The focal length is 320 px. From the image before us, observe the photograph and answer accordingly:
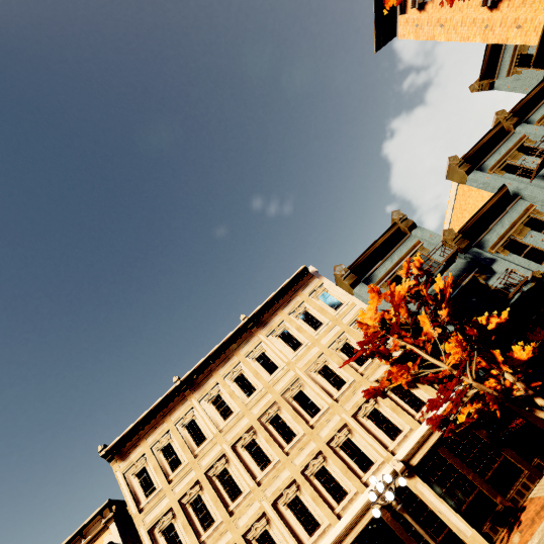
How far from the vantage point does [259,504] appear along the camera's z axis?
43.5ft

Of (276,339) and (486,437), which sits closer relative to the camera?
(486,437)

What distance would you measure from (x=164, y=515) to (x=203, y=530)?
209 centimetres

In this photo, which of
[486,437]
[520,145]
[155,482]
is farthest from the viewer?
[520,145]

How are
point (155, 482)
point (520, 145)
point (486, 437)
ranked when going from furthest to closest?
point (520, 145), point (155, 482), point (486, 437)

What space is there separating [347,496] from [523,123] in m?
24.0

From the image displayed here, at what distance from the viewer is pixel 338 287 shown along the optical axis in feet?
61.8

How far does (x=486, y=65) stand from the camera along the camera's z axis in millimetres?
24935

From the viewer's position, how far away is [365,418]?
14287 millimetres

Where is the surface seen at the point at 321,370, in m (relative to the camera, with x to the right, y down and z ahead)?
(2.44, 5.00, 16.18)

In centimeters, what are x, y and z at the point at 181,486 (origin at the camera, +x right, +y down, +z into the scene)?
(-423, 1005, 1443)

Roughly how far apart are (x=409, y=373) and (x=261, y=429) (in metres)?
7.20

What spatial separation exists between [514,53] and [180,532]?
34.7 m

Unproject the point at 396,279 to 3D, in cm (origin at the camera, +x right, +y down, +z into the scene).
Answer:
(668, 46, 1775)

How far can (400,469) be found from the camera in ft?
40.8

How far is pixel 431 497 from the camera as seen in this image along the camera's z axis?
473 inches

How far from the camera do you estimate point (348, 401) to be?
14.8 metres

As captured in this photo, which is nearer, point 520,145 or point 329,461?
point 329,461

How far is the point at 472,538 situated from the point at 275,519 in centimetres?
703

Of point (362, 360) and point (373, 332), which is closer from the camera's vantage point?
point (373, 332)

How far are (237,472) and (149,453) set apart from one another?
4836 mm

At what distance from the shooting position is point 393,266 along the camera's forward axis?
1790cm

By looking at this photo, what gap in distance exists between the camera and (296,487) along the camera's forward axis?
13.4 metres
